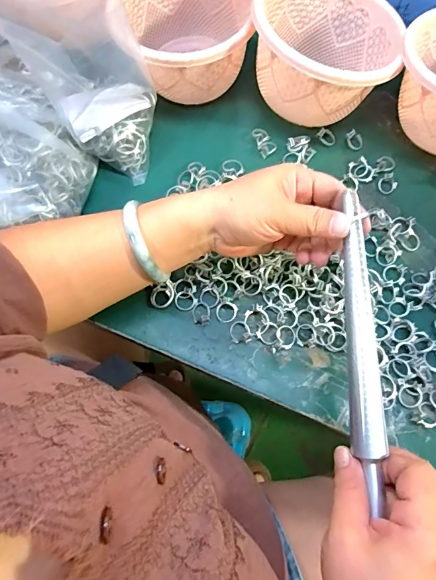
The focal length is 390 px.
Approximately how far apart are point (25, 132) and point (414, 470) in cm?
42.0

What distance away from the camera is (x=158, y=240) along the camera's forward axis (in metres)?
0.294

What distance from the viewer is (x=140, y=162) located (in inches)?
16.08

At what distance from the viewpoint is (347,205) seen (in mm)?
270

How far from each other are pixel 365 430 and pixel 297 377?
8.6cm

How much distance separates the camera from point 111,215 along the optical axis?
30.1cm

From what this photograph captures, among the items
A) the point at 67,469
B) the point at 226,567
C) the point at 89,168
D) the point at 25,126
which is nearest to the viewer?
the point at 67,469

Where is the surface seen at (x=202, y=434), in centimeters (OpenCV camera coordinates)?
(-1.3, 11.9, 32.2)

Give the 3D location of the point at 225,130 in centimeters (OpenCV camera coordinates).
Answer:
(0.9, -18.1, 43.5)

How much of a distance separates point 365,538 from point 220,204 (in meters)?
0.226

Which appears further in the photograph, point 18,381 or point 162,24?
point 162,24

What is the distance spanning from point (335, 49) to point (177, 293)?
33.2cm

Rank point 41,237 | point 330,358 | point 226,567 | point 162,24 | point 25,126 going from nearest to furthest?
point 226,567, point 41,237, point 330,358, point 25,126, point 162,24

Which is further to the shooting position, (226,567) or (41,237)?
(41,237)

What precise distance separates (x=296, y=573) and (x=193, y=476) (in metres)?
0.243

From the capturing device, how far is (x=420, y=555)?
0.683 feet

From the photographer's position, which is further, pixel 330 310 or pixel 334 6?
pixel 334 6

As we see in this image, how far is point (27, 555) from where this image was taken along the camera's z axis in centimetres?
14.7

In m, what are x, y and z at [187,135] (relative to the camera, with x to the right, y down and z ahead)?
(-0.035, -0.177, 0.440)

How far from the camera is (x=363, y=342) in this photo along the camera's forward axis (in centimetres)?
26.4

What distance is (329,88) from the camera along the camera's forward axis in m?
0.348

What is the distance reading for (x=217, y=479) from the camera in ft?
0.929

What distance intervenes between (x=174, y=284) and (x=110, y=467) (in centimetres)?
20.1
